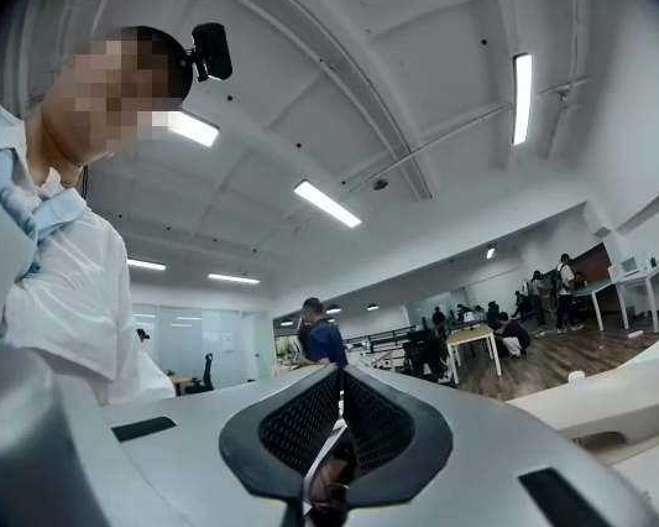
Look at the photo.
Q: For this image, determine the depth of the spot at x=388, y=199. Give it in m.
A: 3.46
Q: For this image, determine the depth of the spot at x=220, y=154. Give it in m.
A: 2.11
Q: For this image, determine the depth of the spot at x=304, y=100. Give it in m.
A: 1.69
